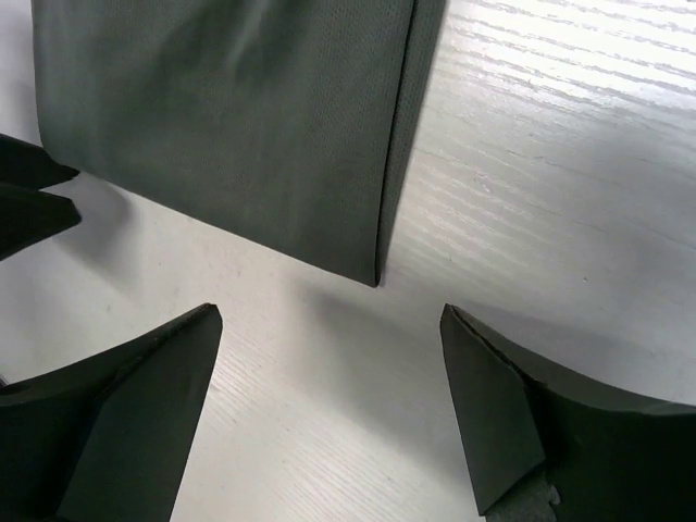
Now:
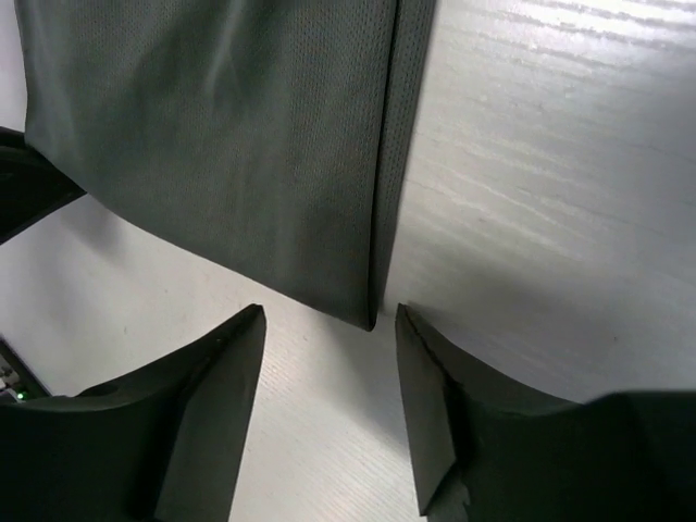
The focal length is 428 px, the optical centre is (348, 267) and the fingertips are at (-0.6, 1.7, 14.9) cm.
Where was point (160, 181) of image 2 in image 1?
[176, 151]
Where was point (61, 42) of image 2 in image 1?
[91, 15]
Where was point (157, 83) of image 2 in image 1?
[181, 57]
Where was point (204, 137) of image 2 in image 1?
[223, 110]
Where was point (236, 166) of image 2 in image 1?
[254, 137]
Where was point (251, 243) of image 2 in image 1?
[265, 208]
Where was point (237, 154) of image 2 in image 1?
[256, 126]
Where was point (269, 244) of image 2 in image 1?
[283, 208]
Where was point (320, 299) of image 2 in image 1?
[331, 259]
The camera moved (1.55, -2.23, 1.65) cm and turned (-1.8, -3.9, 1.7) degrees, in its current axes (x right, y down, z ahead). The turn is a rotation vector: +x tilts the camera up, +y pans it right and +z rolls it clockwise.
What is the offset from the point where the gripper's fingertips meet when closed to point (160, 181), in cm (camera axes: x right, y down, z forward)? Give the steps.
In image 1: (176, 151)
Lens distortion: small
Without the rotation = (176, 151) rotated by (1.8, 3.9, -1.7) degrees = (204, 144)
Shift in x = 204 − 160 = 44 px
Pixels from centre = 204 − 348 = -144 px
Depth = (focal length × move right − pixels from centre × move ahead) ÷ shift = (428 × 1.55 − (-144) × 1.65) ÷ 44 = (663.4 − (-237.6)) ÷ 44 = 901 ÷ 44 = 20.5 cm
Right of the camera = (x − centre x) × depth ÷ focal length = (160 − 348) × 20.5 ÷ 428 = -9.0 cm
Down from the camera = (y − centre y) × depth ÷ focal length = (181 − 267) × 20.5 ÷ 428 = -4.1 cm
From the fingertips = (right, down, depth) − fingertips = (-9.0, -4.1, 20.5) − (-0.6, 1.7, 14.9) = (-8.4, -5.8, 5.6) cm
Between the fingers? no
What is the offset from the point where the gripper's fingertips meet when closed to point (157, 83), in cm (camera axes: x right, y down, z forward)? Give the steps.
In image 1: (181, 57)
Lens distortion: small
Without the rotation = (181, 57) rotated by (1.8, 3.9, -1.7) degrees = (205, 50)
Shift in x = 205 − 157 = 48 px
Pixels from centre = 205 − 348 = -143 px
Depth = (focal length × move right − pixels from centre × move ahead) ÷ shift = (428 × 1.55 − (-143) × 1.65) ÷ 48 = (663.4 − (-235.95)) ÷ 48 = 899.35 ÷ 48 = 18.7 cm
Right of the camera ≈ -8.5 cm
Down from the camera ≈ -8.2 cm
From the fingertips = (right, down, depth) − fingertips = (-8.5, -8.2, 18.7) − (-0.6, 1.7, 14.9) = (-7.9, -9.9, 3.8) cm
Between the fingers? no
